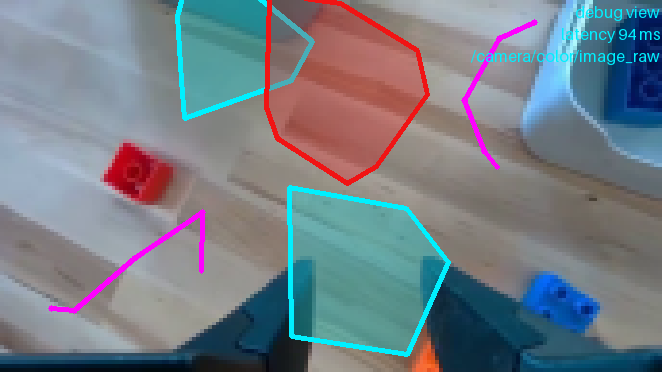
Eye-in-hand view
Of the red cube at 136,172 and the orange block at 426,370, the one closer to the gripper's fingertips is the orange block.
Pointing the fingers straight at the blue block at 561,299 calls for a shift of 12.1 cm right and 7.3 cm down.
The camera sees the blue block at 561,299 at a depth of 22.1 cm.
